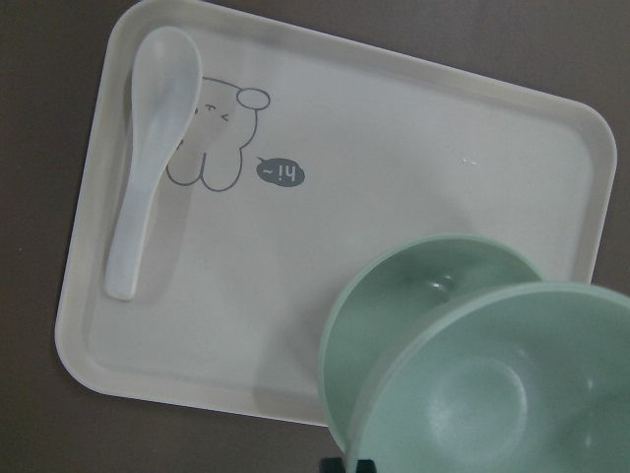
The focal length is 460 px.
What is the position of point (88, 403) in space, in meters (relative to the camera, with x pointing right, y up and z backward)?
(-0.131, -0.095, -0.264)

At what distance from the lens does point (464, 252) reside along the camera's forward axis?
0.266 m

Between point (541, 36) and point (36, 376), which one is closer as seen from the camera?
point (36, 376)

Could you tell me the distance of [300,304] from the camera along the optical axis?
275 millimetres

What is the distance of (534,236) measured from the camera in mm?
292

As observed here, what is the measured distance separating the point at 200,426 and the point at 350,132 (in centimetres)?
19.7

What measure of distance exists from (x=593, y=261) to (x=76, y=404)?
33.0 centimetres

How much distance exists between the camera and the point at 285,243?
0.272m

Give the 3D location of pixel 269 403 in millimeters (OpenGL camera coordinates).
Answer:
(-28, -99, -276)

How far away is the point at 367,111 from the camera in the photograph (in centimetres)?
27.3

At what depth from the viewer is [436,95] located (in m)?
0.278

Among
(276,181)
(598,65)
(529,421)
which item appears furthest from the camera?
(598,65)

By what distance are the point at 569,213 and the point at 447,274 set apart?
0.096 metres

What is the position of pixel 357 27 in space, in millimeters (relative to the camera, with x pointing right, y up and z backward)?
(25, 125, -270)

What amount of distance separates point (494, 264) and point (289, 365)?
0.137 metres

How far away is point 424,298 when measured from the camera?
27.3 cm

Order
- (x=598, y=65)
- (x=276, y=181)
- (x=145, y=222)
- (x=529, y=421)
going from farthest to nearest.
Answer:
(x=598, y=65)
(x=276, y=181)
(x=145, y=222)
(x=529, y=421)

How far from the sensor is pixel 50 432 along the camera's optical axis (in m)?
0.262

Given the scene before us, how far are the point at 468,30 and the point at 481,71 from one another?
0.026 m

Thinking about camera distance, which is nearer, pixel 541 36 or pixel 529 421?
pixel 529 421

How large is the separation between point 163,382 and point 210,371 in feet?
0.088

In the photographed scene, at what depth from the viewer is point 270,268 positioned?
0.891ft
